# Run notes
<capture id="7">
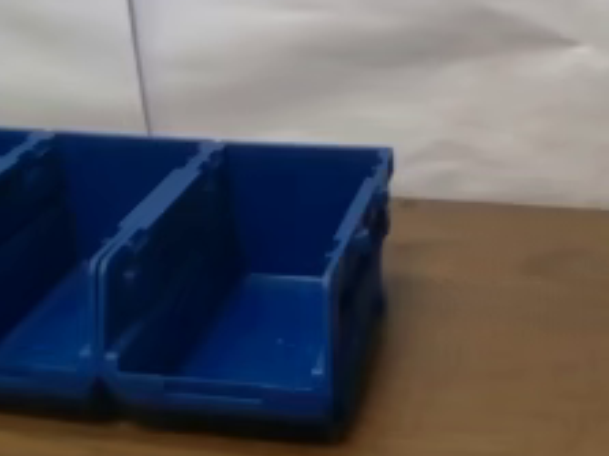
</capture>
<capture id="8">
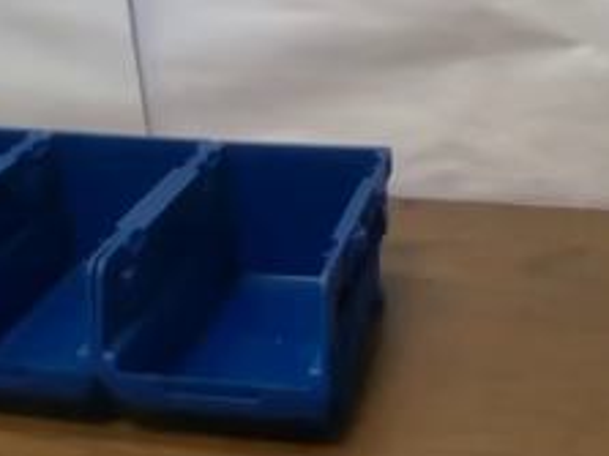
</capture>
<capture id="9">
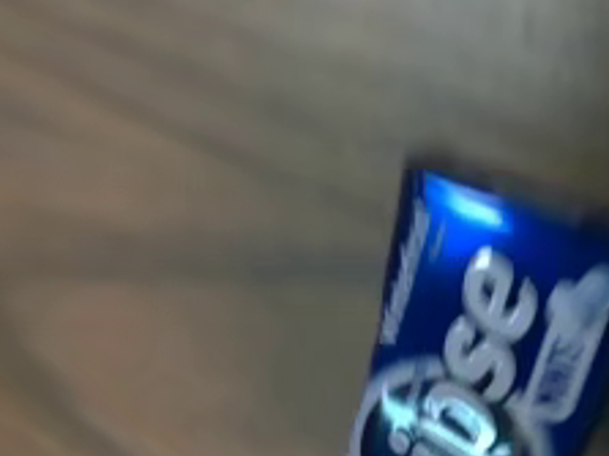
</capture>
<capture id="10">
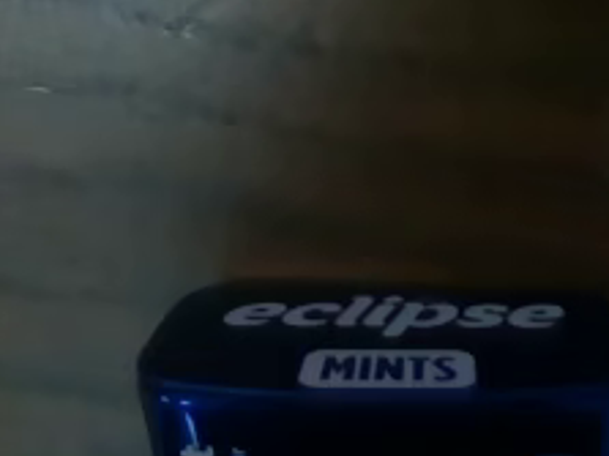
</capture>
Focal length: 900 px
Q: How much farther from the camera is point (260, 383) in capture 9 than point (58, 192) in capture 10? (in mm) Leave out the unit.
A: 78
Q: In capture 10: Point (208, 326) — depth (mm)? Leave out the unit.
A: 72
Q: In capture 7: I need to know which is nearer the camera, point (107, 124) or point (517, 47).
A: point (517, 47)
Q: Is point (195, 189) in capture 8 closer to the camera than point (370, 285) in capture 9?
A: no
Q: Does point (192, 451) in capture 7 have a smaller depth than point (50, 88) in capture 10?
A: no
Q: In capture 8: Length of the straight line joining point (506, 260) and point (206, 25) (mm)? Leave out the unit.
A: 244
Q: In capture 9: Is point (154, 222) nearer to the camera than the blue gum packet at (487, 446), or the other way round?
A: blue gum packet at (487, 446)
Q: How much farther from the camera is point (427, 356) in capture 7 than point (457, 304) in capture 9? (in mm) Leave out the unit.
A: 321
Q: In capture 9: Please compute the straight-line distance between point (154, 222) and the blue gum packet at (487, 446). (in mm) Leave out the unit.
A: 75
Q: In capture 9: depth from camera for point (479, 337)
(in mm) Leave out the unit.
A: 123
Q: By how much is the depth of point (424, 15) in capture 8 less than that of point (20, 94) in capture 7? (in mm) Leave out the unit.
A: 104
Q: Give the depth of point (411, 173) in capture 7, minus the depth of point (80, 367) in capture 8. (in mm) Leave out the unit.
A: 224
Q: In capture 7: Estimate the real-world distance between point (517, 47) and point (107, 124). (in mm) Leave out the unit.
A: 286
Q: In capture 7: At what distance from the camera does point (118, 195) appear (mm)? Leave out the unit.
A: 527
